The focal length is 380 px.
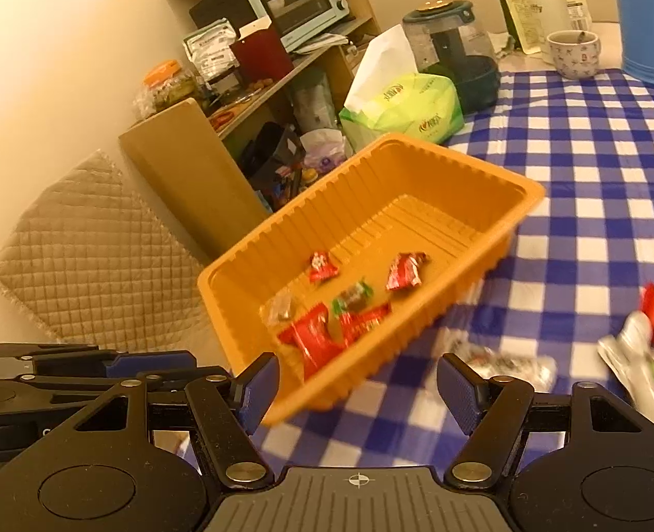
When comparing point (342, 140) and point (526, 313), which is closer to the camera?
point (526, 313)

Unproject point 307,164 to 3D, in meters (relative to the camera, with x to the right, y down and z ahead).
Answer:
(-0.061, -0.313, 1.166)

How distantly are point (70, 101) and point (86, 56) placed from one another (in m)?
0.15

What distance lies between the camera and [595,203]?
305 mm

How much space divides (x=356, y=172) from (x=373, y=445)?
0.28 meters

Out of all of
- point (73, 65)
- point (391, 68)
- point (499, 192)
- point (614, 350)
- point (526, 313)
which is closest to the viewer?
point (614, 350)

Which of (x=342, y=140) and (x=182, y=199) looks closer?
(x=182, y=199)

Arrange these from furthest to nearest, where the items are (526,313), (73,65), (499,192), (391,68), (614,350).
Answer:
(73,65) → (391,68) → (499,192) → (526,313) → (614,350)

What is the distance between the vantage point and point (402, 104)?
445 millimetres

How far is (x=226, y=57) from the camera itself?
99.0cm

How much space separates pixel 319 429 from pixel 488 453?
0.25 m

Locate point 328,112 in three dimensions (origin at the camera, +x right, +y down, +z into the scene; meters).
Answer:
(-0.002, -0.516, 1.230)

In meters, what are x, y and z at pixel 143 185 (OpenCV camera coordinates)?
(-0.546, -0.236, 1.036)

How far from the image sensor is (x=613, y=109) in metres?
0.38

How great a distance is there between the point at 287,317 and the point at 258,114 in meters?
1.09

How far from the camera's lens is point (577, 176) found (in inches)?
13.24

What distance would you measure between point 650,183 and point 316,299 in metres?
0.37

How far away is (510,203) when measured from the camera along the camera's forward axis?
0.957ft

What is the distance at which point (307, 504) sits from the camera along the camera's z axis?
50 millimetres

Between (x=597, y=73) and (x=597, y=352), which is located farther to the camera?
(x=597, y=73)

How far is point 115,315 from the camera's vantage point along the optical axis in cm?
86.7

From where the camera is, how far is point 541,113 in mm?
430

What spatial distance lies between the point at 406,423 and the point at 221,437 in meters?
0.22
